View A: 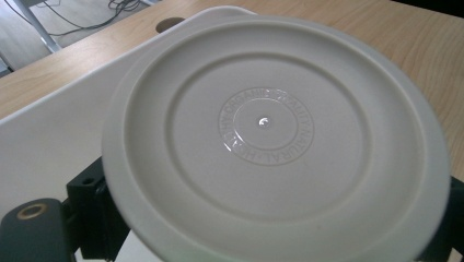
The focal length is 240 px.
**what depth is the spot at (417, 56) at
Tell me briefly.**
It's 10.9 in away.

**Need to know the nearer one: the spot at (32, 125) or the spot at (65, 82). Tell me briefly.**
The spot at (32, 125) sits closer.

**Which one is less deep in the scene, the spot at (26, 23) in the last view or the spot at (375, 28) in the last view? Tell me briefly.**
The spot at (375, 28) in the last view is nearer the lens.

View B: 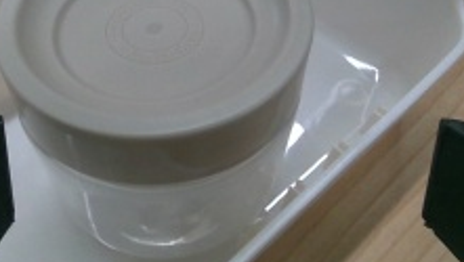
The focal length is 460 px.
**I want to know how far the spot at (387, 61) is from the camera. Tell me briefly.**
I'd estimate 8.5 in.

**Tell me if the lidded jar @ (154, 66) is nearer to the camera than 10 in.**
yes

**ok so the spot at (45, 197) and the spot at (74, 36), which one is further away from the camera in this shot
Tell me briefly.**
The spot at (45, 197), I'd say.

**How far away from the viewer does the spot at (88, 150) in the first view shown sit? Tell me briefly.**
I'd say 6.8 in.

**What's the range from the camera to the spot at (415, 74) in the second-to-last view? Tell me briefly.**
Its depth is about 10.2 in.

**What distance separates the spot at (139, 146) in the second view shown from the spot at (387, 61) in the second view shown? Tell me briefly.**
Roughly 6.2 in.

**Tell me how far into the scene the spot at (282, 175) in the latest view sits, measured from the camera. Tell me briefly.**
7.6 in, roughly.

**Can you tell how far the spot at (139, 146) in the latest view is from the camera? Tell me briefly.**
Maybe 3.5 in.

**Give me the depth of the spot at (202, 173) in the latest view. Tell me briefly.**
Depth: 4.0 in.

